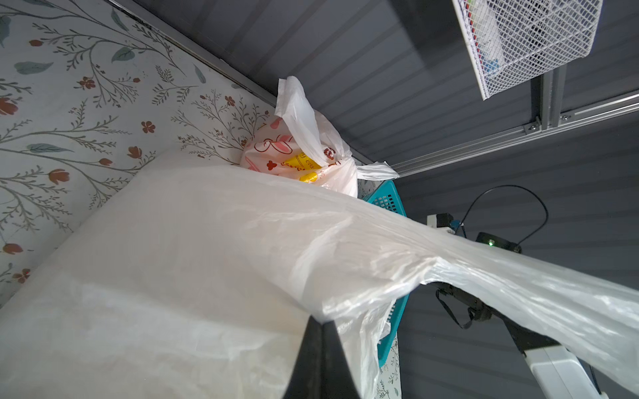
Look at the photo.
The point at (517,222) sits 23.2 in from the camera.
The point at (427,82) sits 18.7 in from the camera.
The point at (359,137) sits 26.6 in from the camera.
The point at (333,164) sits 13.5 in from the camera.
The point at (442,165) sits 29.4 in from the camera.
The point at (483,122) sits 23.5 in from the camera.
